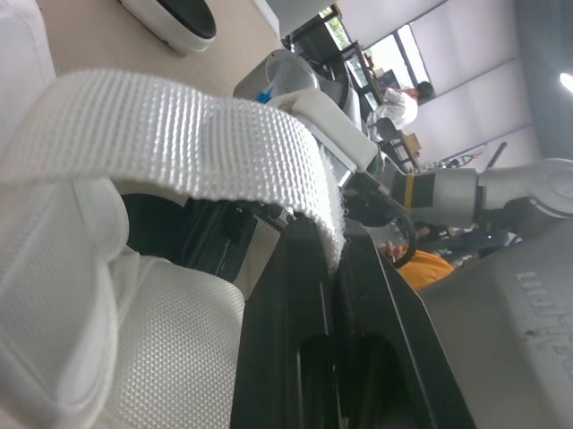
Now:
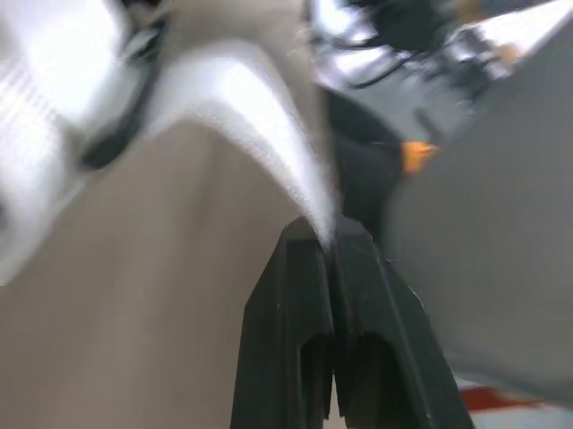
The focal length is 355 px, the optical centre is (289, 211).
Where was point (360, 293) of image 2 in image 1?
on the gripper
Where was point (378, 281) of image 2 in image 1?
on the gripper
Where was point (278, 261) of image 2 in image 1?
on the gripper
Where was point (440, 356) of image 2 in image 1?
on the gripper
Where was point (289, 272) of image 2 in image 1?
on the gripper
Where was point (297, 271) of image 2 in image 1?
on the gripper
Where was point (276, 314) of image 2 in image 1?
on the gripper
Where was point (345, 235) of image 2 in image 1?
on the gripper
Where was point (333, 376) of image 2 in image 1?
on the gripper
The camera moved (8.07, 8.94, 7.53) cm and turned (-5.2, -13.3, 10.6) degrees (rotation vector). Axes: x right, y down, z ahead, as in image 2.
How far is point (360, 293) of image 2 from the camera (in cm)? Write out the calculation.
Match in image 1: it moves with the camera, so can't triangulate
Depth ≈ 6.2 cm
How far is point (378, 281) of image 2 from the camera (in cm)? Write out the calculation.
Match in image 1: it moves with the camera, so can't triangulate
Depth ≈ 6.5 cm
